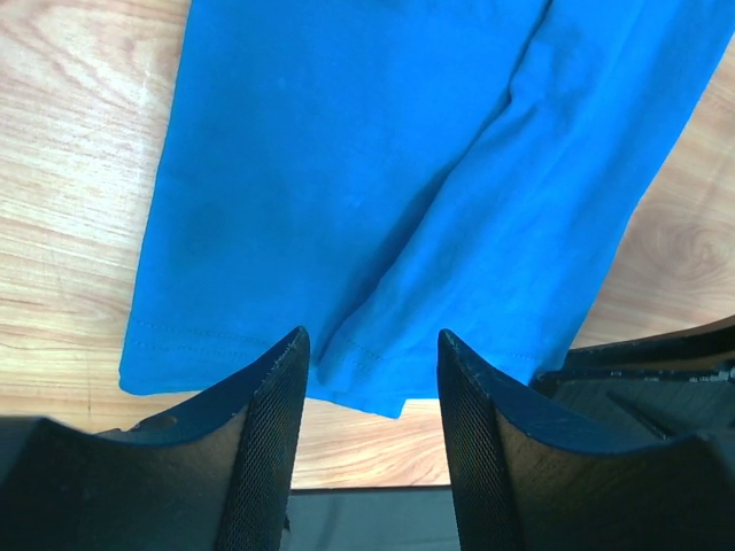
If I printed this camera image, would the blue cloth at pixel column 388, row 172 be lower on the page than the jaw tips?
No.
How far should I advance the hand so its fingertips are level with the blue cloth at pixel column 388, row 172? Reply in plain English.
In the gripper's forward direction, the gap from the tips to the blue cloth at pixel column 388, row 172 measures 2.1 inches.
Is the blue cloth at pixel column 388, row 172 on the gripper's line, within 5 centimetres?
yes
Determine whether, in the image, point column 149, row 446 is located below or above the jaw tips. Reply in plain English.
In the image, point column 149, row 446 is below the jaw tips.
